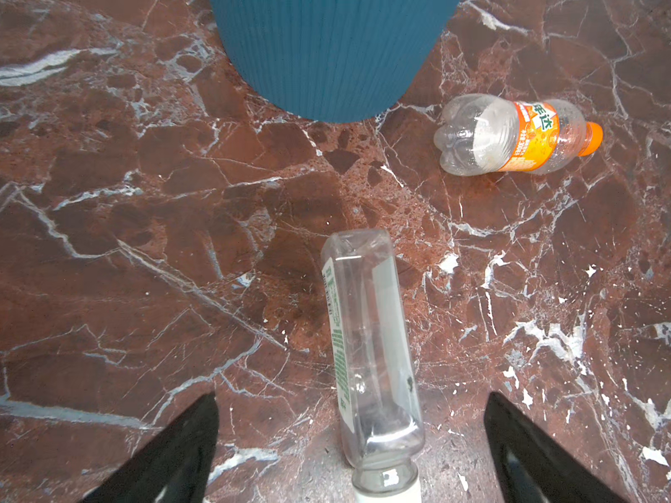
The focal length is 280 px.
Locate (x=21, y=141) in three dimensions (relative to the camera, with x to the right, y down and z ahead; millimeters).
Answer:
(-227, -75, 218)

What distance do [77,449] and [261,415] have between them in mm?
108

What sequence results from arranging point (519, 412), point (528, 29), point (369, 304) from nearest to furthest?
1. point (519, 412)
2. point (369, 304)
3. point (528, 29)

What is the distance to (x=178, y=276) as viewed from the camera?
0.698 feet

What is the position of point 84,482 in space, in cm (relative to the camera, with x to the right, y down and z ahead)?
(-15.0, 13.0, 17.9)

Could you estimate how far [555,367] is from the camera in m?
0.241

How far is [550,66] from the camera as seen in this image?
0.328 metres

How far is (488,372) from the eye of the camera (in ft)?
0.758

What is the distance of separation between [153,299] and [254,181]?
11.0 centimetres

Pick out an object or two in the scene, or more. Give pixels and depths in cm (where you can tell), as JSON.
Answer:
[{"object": "orange-labelled bottle", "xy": [516, 135], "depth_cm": 21.8}, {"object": "clear square bottle", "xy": [368, 340]}]

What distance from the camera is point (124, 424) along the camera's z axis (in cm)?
18.8

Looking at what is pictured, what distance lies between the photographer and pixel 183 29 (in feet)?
0.853

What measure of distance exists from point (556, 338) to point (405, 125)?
0.767 feet

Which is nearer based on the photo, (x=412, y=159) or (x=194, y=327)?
(x=194, y=327)

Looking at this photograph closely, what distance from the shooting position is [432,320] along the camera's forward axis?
234 mm

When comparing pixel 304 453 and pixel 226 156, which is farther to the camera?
pixel 226 156

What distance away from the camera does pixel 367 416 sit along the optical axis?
0.151 m

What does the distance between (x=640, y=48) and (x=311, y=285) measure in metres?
0.546
